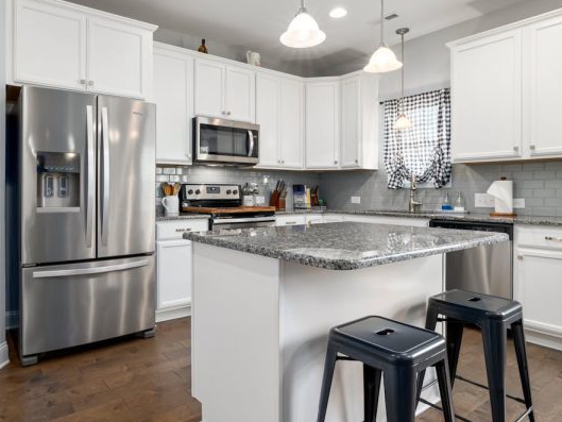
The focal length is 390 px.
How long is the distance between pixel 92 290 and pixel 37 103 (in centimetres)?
128

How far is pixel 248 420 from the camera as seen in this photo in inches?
61.4

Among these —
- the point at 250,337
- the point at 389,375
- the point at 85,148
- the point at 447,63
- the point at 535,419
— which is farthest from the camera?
the point at 447,63

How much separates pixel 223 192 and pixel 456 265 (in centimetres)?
227

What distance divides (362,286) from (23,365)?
2.15 meters

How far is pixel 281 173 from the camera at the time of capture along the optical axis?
194 inches

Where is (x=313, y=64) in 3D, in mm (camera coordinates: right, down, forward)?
(406, -1895, 5110)

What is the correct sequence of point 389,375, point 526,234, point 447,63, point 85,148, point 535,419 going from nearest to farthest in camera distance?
point 389,375
point 535,419
point 85,148
point 526,234
point 447,63

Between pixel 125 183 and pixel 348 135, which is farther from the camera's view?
pixel 348 135

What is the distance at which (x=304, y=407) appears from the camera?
1.51 m

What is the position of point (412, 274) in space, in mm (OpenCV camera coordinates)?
(623, 304, 2002)

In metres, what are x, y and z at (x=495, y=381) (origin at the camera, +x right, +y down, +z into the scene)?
(0.81, 0.65, 1.65)

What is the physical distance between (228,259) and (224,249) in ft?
0.18

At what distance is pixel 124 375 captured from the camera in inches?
90.3

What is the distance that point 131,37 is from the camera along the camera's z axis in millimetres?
2952

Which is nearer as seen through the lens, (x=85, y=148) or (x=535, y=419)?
(x=535, y=419)

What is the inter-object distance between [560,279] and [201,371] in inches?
101

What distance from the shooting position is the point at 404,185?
446 cm

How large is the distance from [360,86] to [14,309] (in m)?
3.99

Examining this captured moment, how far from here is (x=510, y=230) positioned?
318 cm

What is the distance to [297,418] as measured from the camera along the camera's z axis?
1483 mm

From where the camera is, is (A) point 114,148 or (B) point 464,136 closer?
(A) point 114,148

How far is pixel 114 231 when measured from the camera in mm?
2661
